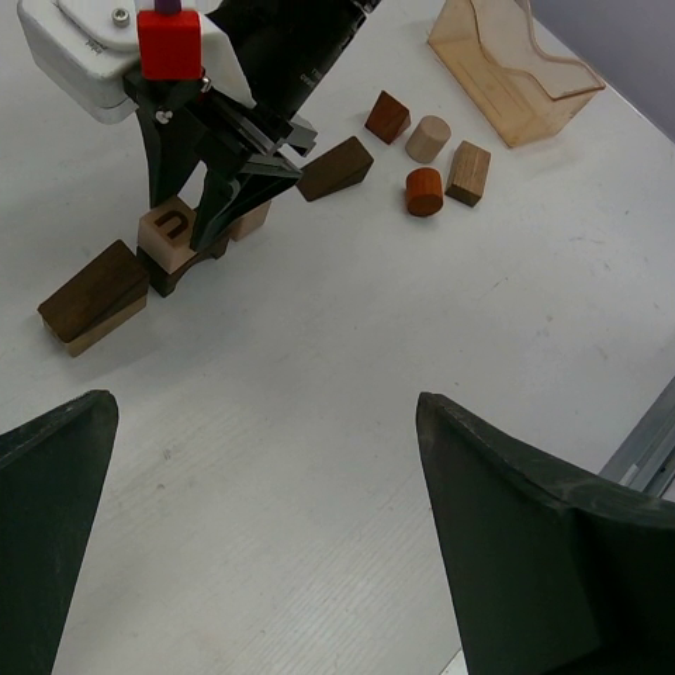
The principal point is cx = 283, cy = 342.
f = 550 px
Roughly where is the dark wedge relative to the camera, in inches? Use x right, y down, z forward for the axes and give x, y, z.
(1.7, -5.6, 17.7)
